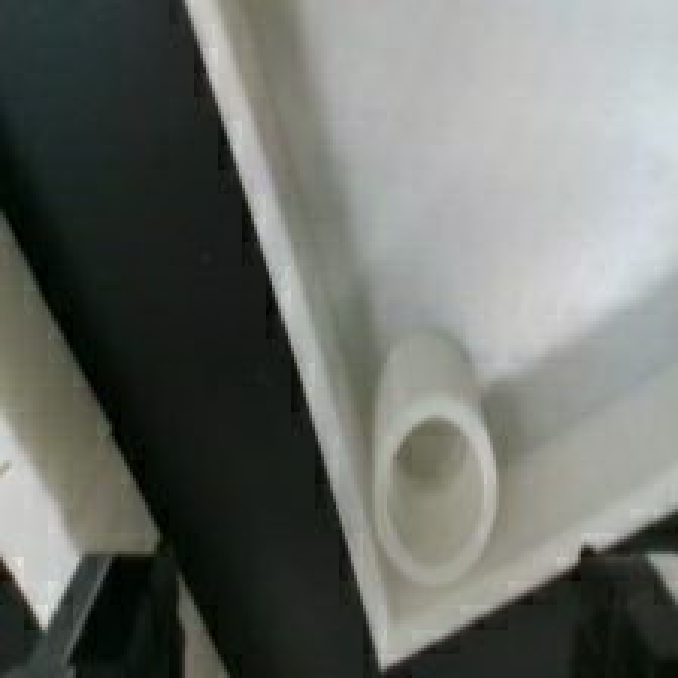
### Work out how far pixel [391, 52] is from pixel [552, 564]. Give it in inches. Roughly is fine.
4 inches

### distance from camera to pixel [552, 116]? Give it in inches. Roughly is fine.
Depth: 5 inches.

### depth from camera for pixel [552, 564]
Give it in inches. Roughly is fine.
It's roughly 5 inches from the lens.

### Where along the depth axis is pixel [98, 522], counting from the camera? Give it in inches. Roughly is fine.
I'd estimate 6 inches.

### Range to pixel [404, 59]? Give it in inches. Roughly is fine.
5 inches or so.

### Estimate depth: pixel [485, 301]. Give it in inches. Roughly is fine.
It's roughly 6 inches from the lens.

### Tell me how far into the scene pixel [391, 52] sits, measured from the camera. Give it in inches. Roughly is fine.
Close to 5 inches.

